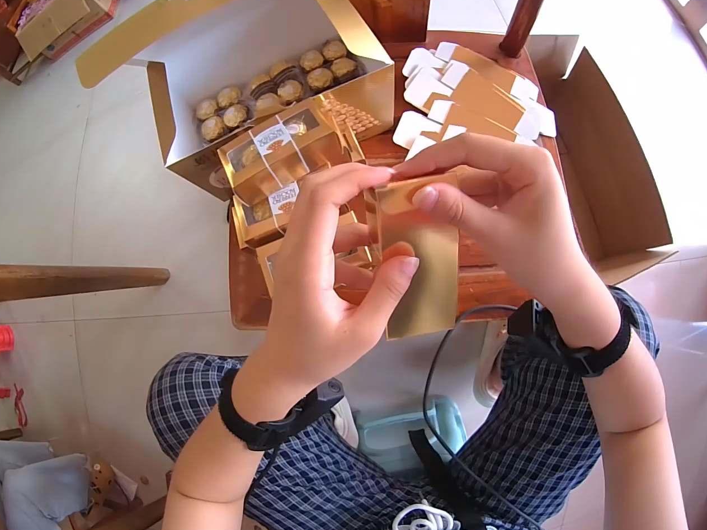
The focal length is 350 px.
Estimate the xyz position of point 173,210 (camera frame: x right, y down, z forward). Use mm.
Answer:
(-517, -164, 892)

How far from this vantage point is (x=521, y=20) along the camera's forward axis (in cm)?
33.0

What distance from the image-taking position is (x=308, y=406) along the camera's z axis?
0.856 ft

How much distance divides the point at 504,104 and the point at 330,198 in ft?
1.111

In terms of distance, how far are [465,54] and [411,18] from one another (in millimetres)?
86

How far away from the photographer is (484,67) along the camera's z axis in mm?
378

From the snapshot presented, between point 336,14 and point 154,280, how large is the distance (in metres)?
0.822

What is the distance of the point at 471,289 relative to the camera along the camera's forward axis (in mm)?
377

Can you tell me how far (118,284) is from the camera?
692mm

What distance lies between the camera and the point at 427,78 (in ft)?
1.255

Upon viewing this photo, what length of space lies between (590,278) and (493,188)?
0.080m

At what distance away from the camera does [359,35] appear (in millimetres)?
263

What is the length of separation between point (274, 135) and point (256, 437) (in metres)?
0.229

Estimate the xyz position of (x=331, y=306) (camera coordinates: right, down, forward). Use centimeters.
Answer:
(-1.1, 2.1, 17.3)

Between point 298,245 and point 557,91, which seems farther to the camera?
point 557,91

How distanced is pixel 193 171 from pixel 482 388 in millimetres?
685

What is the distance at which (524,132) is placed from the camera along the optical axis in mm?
374

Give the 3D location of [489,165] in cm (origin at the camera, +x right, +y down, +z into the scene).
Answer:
(6.8, -5.0, 15.7)

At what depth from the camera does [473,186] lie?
0.654 feet
